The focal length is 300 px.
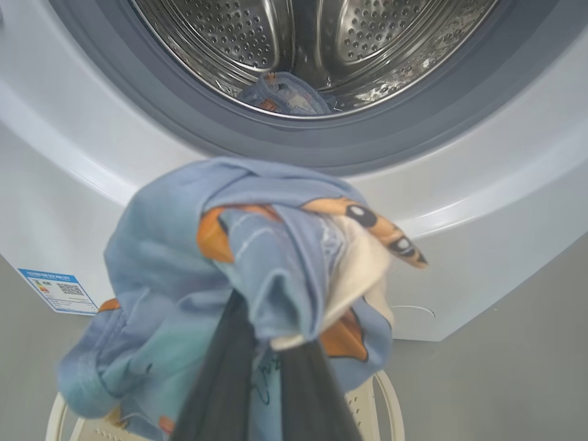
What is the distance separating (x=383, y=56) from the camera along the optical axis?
0.48 m

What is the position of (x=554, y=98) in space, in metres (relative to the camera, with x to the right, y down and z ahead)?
(0.177, -0.083, 0.210)

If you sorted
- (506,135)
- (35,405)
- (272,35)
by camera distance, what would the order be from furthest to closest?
(272,35), (35,405), (506,135)

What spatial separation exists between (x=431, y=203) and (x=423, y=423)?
322mm

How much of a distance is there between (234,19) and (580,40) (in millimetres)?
400

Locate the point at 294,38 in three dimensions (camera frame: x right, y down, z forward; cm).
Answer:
(0.1, -27.3, 44.6)

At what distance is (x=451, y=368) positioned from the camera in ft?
1.55

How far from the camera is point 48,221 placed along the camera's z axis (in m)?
0.25

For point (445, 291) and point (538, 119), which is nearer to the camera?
point (538, 119)

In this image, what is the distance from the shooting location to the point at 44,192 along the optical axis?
0.724 ft

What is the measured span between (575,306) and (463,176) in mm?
568

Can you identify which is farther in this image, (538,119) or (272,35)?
(272,35)

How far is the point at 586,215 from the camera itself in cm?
27.5

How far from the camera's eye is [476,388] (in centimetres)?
45.9

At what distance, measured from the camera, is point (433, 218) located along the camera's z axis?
0.918ft

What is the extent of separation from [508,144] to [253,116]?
201mm

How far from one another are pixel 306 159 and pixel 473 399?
44.4 centimetres

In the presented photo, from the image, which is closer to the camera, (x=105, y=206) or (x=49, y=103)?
(x=49, y=103)

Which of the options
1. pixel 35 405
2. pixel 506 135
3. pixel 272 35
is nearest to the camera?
pixel 506 135

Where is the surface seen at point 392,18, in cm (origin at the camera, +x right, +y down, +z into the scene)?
(14.8, -30.3, 45.0)

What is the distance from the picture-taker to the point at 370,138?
0.23m

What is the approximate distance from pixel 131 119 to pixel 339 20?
0.37 m

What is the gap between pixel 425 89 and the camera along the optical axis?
247mm
